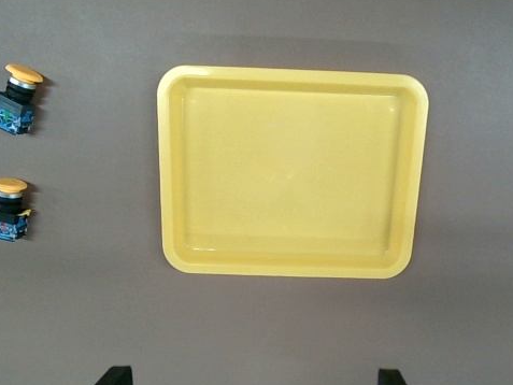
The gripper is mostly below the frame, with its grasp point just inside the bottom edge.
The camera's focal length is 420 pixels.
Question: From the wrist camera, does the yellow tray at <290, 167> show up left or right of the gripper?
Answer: right

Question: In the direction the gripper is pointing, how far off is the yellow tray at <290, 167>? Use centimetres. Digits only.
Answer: 40.7

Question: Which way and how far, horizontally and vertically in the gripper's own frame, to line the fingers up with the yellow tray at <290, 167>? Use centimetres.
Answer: right: 1.9 and up: 9.4

